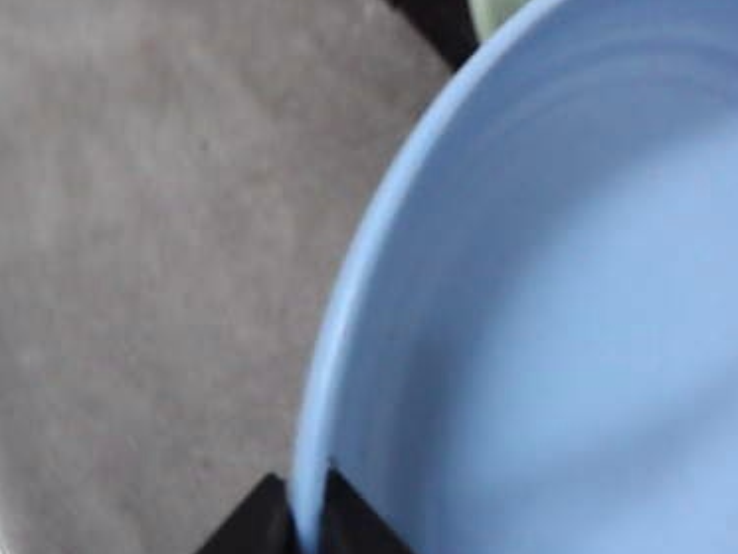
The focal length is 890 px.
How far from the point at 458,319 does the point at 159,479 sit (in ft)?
0.619

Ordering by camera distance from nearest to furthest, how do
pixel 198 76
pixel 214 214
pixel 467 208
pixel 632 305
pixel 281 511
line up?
pixel 281 511 → pixel 467 208 → pixel 632 305 → pixel 214 214 → pixel 198 76

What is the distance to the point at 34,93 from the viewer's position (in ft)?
1.321

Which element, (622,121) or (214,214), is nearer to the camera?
(622,121)

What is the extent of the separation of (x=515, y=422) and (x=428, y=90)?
28.4 centimetres

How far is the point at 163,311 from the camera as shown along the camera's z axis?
1.146ft

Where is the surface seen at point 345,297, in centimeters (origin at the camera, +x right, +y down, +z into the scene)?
(-0.3, 0.3, 12.6)

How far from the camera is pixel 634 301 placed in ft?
0.624

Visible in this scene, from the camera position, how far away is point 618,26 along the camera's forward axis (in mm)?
170

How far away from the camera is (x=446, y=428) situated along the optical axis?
16.7 cm

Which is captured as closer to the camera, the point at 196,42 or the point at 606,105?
the point at 606,105

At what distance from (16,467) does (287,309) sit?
11.8cm

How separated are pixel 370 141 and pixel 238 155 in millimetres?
62

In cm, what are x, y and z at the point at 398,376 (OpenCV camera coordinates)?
(0.5, 1.8, 15.8)

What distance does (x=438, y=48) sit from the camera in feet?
1.453

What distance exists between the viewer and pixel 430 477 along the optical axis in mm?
164

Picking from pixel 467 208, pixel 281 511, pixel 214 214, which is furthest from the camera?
pixel 214 214

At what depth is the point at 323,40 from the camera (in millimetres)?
443

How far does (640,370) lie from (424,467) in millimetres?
56

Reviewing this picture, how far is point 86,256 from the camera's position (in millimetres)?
362

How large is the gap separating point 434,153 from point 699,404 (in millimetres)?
95

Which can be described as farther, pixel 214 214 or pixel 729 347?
pixel 214 214

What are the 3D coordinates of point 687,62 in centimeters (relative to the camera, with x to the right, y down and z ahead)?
(6.3, -4.3, 18.5)
